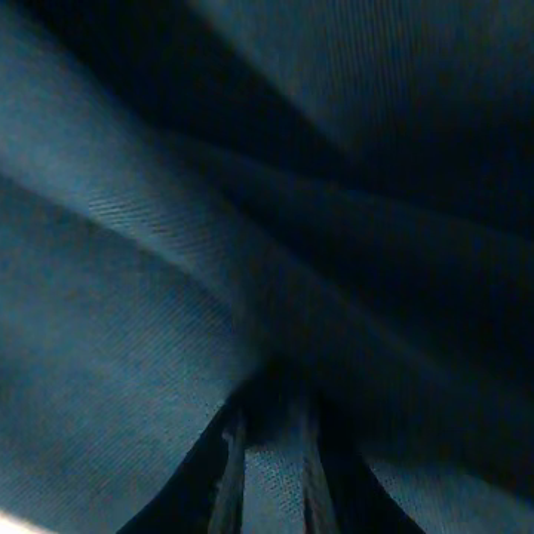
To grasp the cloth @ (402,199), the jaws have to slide right.
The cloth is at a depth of 3.1 inches.
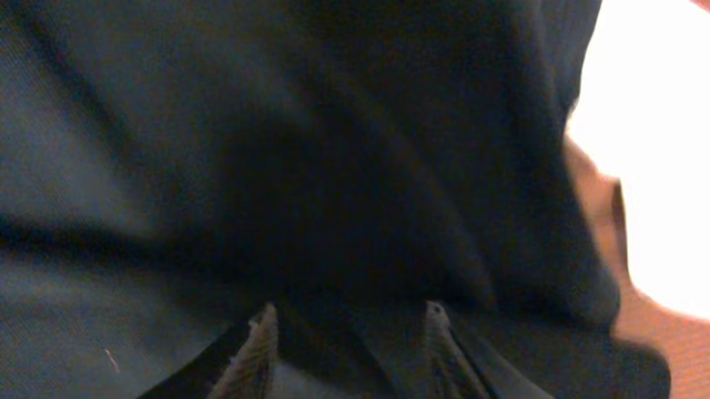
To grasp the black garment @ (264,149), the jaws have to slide left.
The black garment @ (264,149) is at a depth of 5.0 inches.
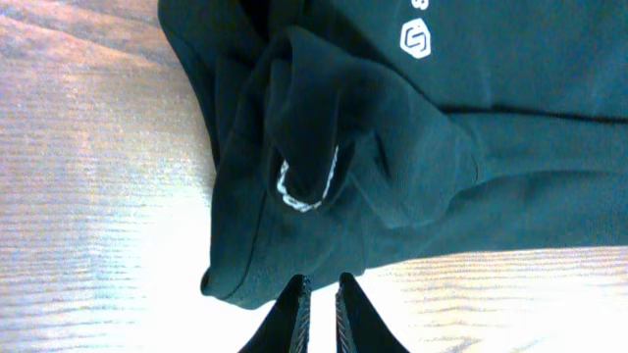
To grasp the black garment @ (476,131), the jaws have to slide right.
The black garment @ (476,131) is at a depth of 8.0 inches.
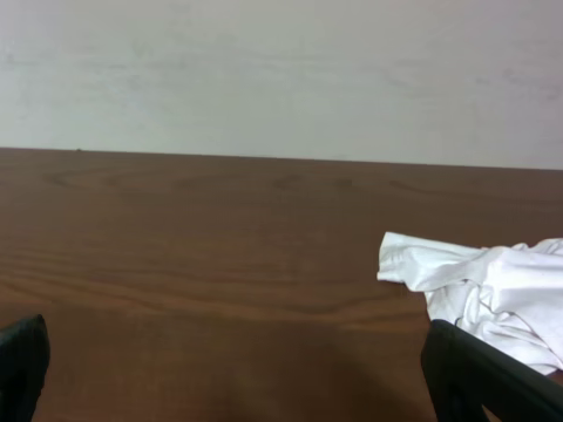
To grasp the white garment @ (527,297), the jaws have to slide right.
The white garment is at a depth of 12.0 inches.
